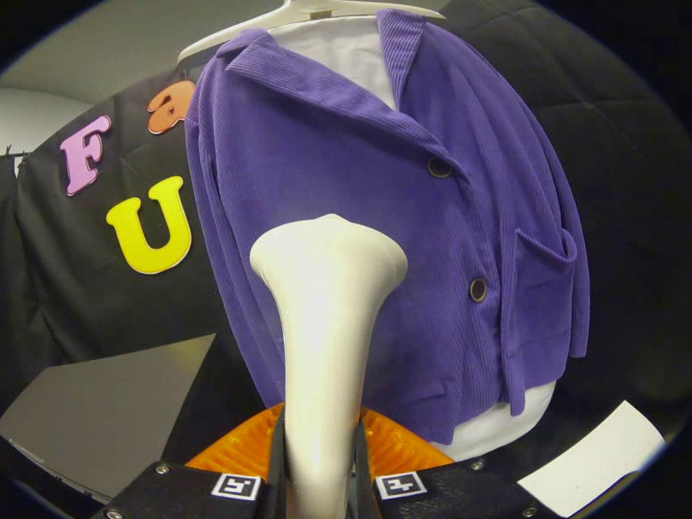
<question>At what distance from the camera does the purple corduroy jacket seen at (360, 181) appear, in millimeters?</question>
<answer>226 millimeters</answer>
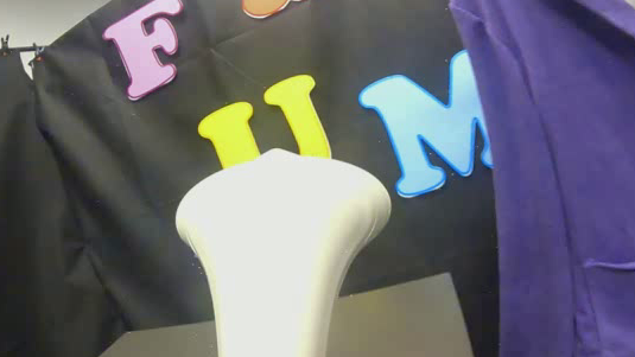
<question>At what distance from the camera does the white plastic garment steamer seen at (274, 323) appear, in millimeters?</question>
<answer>107 millimeters</answer>
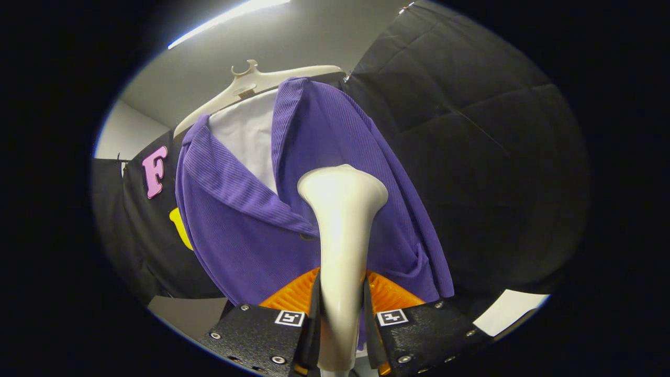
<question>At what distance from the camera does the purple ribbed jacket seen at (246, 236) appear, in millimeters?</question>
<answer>169 millimeters</answer>
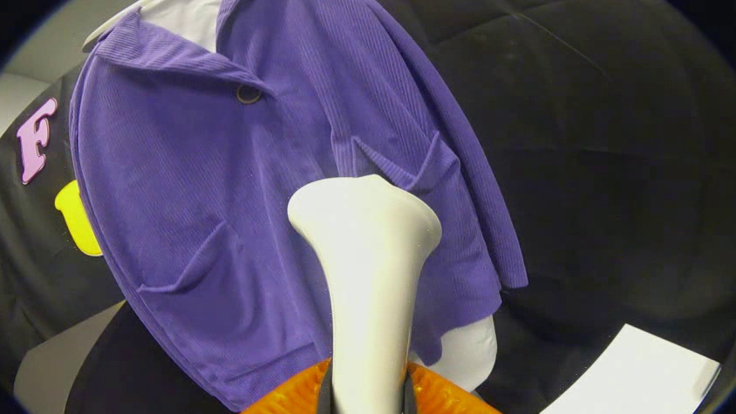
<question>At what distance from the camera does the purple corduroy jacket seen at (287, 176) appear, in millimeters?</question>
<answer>186 millimeters</answer>
